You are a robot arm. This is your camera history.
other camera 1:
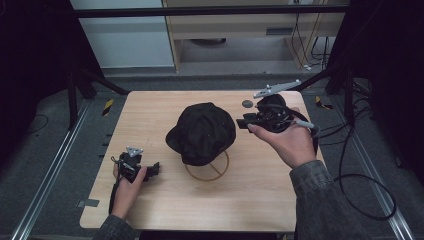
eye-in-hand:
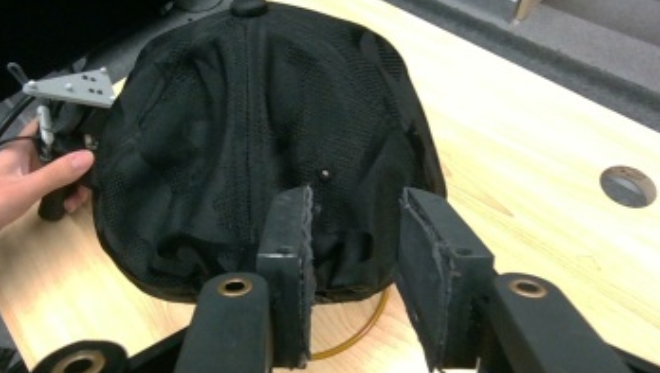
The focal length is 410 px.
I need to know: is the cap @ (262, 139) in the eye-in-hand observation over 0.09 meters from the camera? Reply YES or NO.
YES.

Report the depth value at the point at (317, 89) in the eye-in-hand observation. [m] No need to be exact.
About 0.17 meters.

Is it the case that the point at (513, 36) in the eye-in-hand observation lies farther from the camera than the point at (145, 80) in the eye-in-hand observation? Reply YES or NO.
YES.

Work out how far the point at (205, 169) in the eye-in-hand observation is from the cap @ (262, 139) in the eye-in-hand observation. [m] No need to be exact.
About 0.03 meters.

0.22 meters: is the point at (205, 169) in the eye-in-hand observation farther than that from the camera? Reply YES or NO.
NO.

